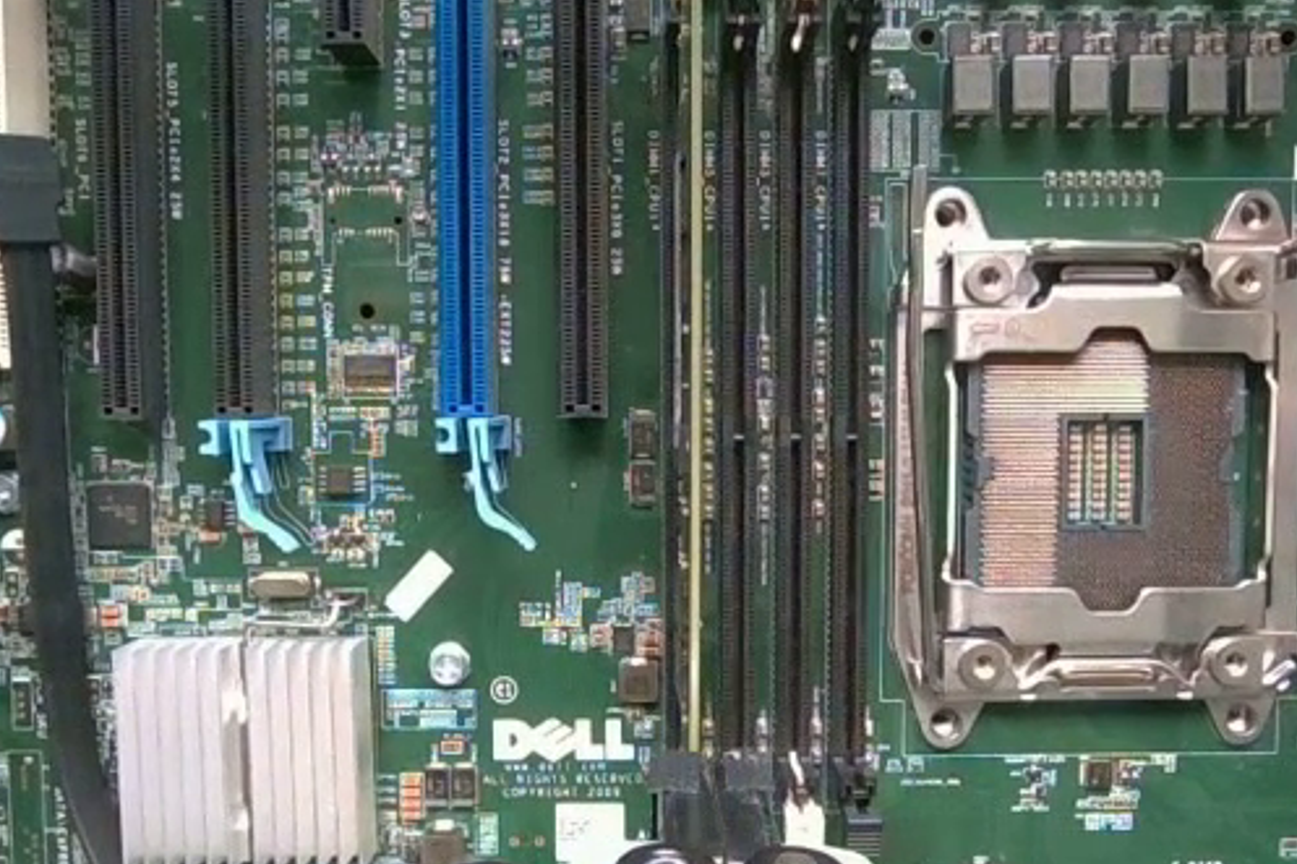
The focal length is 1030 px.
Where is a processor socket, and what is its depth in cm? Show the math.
Pixel: (1105, 471)
Edge pixels: (1095, 241), (1102, 698)
Size in pixels = sqrt((1102 - 1095)**2 + (698 - 241)**2) = 457 px
Physical size ~ 8.3 cm
Depth = focal length * physical size / size in pixels = 1030 * 8.3 / 457 = 18.7 cm
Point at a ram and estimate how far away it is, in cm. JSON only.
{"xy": [695, 356], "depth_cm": 18.3}
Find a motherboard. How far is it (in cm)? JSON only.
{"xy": [457, 695], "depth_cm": 19.2}
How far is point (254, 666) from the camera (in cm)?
18.3
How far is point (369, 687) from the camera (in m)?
0.189
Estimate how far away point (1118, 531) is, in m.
0.188
